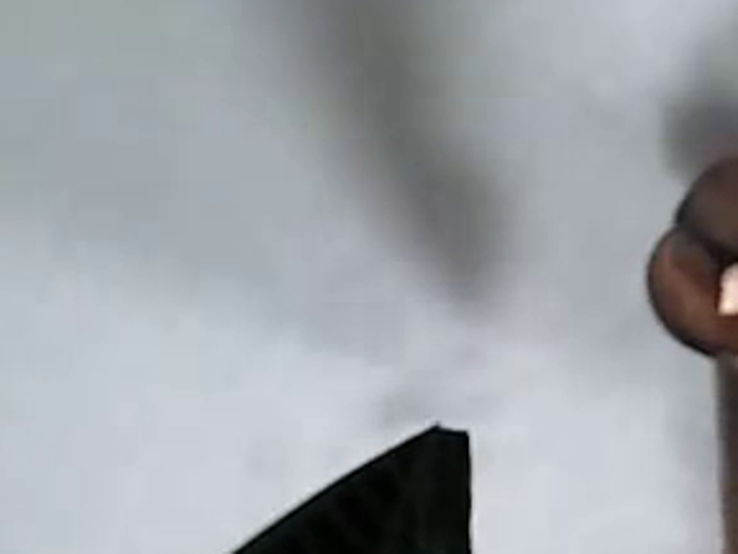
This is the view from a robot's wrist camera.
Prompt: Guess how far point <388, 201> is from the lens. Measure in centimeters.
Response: The estimated depth of point <388, 201> from the camera is 12.6 cm.

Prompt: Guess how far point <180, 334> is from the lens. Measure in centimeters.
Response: The estimated depth of point <180, 334> from the camera is 15.0 cm.

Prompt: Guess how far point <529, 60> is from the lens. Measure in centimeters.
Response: The estimated depth of point <529, 60> from the camera is 11.0 cm.

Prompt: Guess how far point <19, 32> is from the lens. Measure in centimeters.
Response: The estimated depth of point <19, 32> from the camera is 13.2 cm.

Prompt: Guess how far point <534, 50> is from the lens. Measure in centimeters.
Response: The estimated depth of point <534, 50> from the camera is 10.9 cm.

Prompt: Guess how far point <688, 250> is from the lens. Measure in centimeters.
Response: The estimated depth of point <688, 250> from the camera is 9.6 cm.

